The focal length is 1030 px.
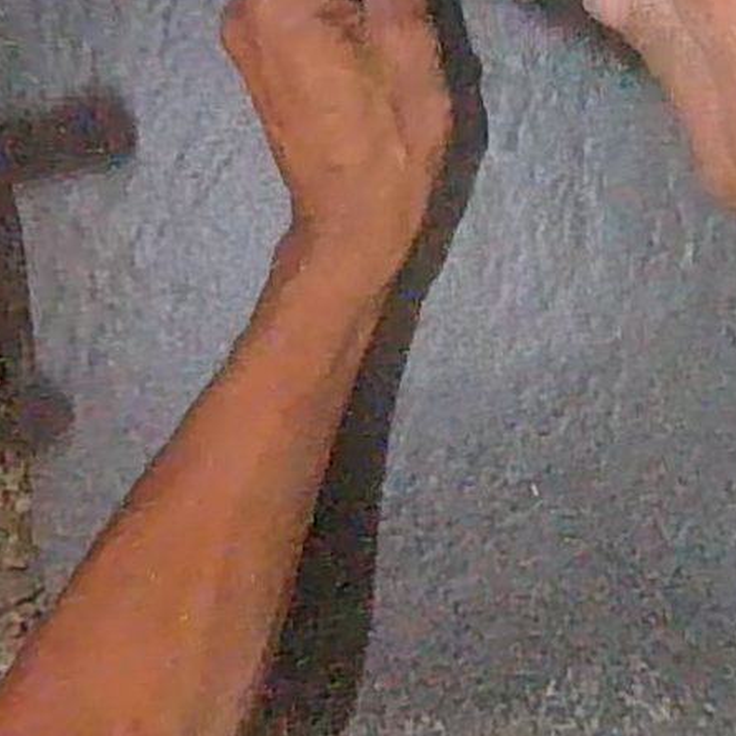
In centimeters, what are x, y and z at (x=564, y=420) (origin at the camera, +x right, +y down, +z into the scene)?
(8.4, 2.2, 42.9)

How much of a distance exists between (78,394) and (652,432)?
246 mm

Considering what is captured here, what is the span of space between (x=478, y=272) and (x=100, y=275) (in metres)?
0.160

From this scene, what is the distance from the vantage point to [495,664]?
1.458ft

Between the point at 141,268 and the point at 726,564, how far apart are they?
0.278m

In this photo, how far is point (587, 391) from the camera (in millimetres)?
426

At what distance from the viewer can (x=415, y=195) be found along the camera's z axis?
36.6 cm

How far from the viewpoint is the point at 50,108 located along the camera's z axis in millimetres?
442

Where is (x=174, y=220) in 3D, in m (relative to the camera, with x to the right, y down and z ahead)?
(-0.080, -0.062, 0.437)

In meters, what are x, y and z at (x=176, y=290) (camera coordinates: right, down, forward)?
(-0.080, -0.033, 0.440)

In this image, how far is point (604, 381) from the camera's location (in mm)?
424

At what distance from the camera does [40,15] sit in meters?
0.438

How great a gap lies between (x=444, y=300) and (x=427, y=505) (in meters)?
0.088

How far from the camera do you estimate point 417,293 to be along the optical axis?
0.430 metres

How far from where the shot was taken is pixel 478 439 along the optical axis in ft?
1.425

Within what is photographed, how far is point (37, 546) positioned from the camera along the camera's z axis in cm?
47.3

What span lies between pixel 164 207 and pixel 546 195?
15.9 centimetres

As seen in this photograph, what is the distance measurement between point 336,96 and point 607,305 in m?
0.146
